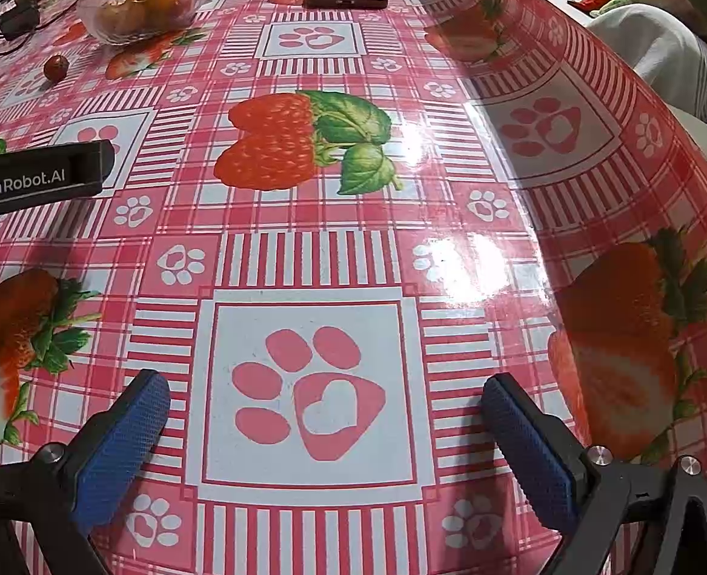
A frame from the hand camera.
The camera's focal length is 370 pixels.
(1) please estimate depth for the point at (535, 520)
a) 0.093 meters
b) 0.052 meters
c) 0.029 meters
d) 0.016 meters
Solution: a) 0.093 meters
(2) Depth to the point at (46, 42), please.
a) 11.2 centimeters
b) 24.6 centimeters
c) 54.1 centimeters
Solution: b) 24.6 centimeters
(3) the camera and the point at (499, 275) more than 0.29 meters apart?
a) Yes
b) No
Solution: b) No
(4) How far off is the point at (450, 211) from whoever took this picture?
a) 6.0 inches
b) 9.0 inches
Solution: a) 6.0 inches
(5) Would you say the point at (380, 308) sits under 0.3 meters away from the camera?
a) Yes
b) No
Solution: a) Yes
